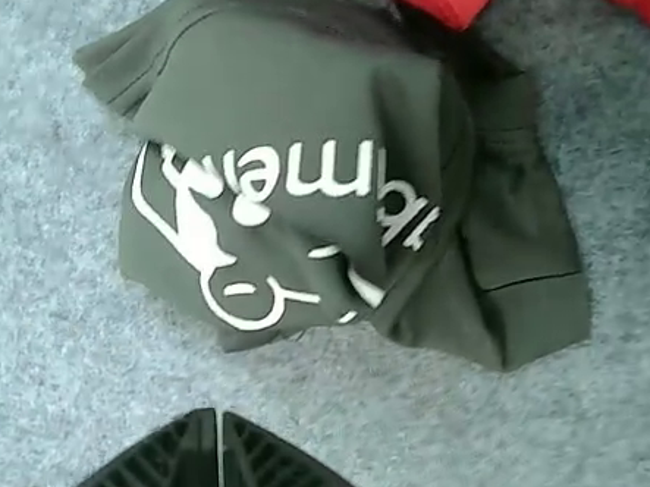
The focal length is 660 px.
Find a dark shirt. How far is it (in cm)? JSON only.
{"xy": [342, 211], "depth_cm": 15.8}
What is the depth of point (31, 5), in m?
0.266
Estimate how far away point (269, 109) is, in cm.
16.8
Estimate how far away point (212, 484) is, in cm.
12.3
